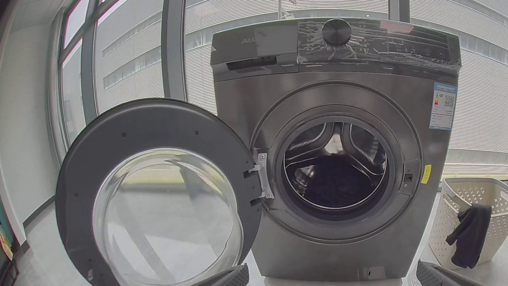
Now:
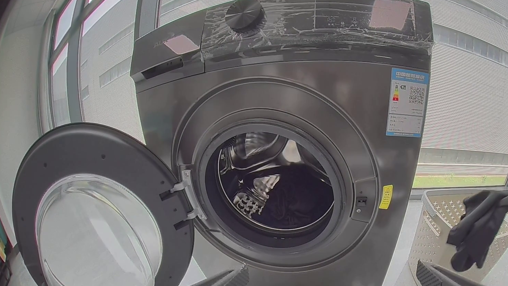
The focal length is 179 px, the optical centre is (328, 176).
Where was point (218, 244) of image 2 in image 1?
[277, 221]
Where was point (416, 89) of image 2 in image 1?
[449, 97]
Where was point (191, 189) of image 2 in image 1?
[264, 170]
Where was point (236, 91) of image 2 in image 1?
[324, 90]
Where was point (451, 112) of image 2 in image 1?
[459, 112]
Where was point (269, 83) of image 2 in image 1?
[351, 86]
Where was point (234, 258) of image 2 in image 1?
[292, 234]
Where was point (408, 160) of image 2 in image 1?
[442, 147]
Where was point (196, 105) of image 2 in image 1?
[285, 97]
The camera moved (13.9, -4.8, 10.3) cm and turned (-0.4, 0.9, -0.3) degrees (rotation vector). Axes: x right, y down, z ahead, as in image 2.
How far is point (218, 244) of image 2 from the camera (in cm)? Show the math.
Match in image 1: (277, 221)
Lens distortion: too large to triangulate
Depth by eye ~ 42.0 cm
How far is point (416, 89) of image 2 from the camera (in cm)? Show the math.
Match in image 1: (449, 97)
Lens distortion: too large to triangulate
Depth by eye ~ 25.5 cm
